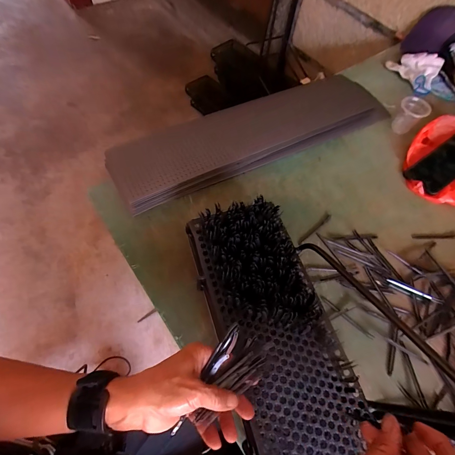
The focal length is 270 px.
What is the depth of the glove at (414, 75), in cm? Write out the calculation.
Endpoints: (386, 61), (427, 93)
Real size ≈ 15.0 cm
Apparent size = √((427 - 386)² + (93 - 61)²) = 52 px
Distance from the camera = focal length × real size / apparent size = 270 × 15.0 / 52 = 77.9 cm
